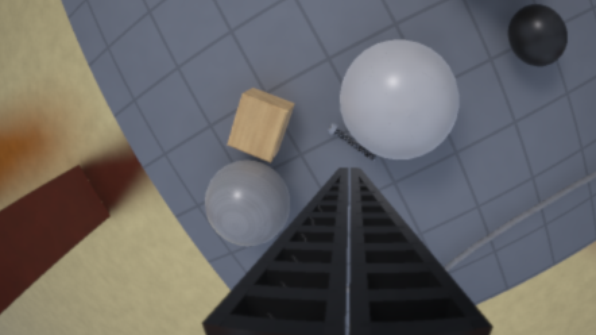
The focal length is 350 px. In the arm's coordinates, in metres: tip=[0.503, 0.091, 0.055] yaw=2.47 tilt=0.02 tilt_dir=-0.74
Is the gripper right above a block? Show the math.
Block: pixel (260, 123)
Where the gripper would land: (352, 136)
Error right in the picture ≈ -0.055 m
Error up in the picture ≈ 0.003 m
Picture right, in the arm's axes = (cos(yaw), sin(yaw)) = (cos(2.47), sin(2.47)) = (-0.783, 0.622)
Picture up, in the arm's axes = (-sin(yaw), cos(yaw)) = (-0.622, -0.783)
Move = error right × picture right + error up × picture up = -0.055 × (-0.783, 0.622) + 0.003 × (-0.622, -0.783) = (0.041, -0.037) m
Goal = tip + move = (0.503, 0.091) + (0.041, -0.037) = (0.544, 0.054) m
Length of the move = √(0.041² + (-0.037)²) = 0.055 m
Lined up (within 0.02 m)? 0.055 ≥ 0.02, so no
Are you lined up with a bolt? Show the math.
Bolt: pixel (351, 142)
Where the gripper would land: (352, 136)
Error right in the picture ≈ 0.000 m
Error up in the picture ≈ -0.014 m
Picture right, in the arm's axes = (cos(yaw), sin(yaw)) = (cos(2.47), sin(2.47)) = (-0.783, 0.622)
Picture up, in the arm's axes = (-sin(yaw), cos(yaw)) = (-0.622, -0.783)
Move = error right × picture right + error up × picture up = 0.000 × (-0.783, 0.622) + (-0.014) × (-0.622, -0.783) = (0.009, 0.011) m
Goal = tip + move = (0.503, 0.091) + (0.009, 0.011) = (0.512, 0.102) m
Length of the move = √(0.009² + 0.011²) = 0.014 m
Lined up (within 0.02 m)? 0.014 < 0.02, so yes
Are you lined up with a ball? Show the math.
Ball: pixel (399, 99)
Where the gripper would land: (352, 136)
Error right in the picture ≈ 0.023 m
Error up in the picture ≈ 0.026 m
Picture right, in the arm's axes = (cos(yaw), sin(yaw)) = (cos(2.47), sin(2.47)) = (-0.783, 0.622)
Picture up, in the arm's axes = (-sin(yaw), cos(yaw)) = (-0.622, -0.783)
Move = error right × picture right + error up × picture up = 0.023 × (-0.783, 0.622) + 0.026 × (-0.622, -0.783) = (-0.034, -0.006) m
Goal = tip + move = (0.503, 0.091) + (-0.034, -0.006) = (0.469, 0.085) m
Length of the move = √((-0.034)² + (-0.006)²) = 0.035 m
Lined up (within 0.02 m)? 0.035 ≥ 0.02, so no
